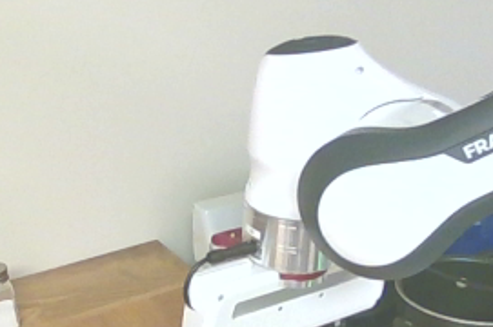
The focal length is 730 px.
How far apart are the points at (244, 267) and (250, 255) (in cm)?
1.1
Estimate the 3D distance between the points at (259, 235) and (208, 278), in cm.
5.3
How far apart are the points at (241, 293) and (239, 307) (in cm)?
1.6
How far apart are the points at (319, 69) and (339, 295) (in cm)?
21.9
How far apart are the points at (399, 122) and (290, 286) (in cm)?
19.5
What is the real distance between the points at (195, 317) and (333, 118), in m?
0.189
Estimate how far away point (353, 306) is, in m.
0.661
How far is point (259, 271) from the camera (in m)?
0.584
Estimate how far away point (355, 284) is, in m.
0.651
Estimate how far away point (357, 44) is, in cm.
52.9
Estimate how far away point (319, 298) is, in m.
0.632
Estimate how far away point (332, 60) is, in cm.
51.3
